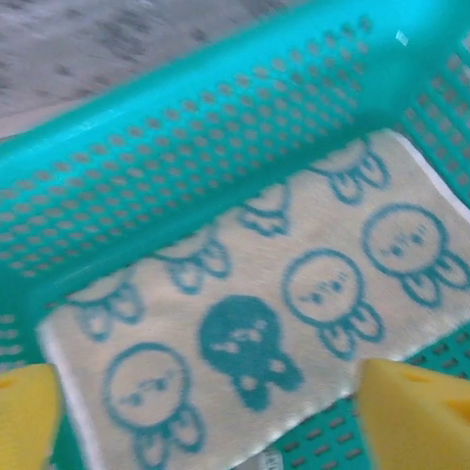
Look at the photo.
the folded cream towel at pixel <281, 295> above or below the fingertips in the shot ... Above
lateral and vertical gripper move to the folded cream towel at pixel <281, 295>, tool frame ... Right by 4.6 centimetres, down by 5.9 centimetres
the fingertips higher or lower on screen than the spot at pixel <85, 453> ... Higher
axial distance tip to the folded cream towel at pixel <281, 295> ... 12.4 centimetres
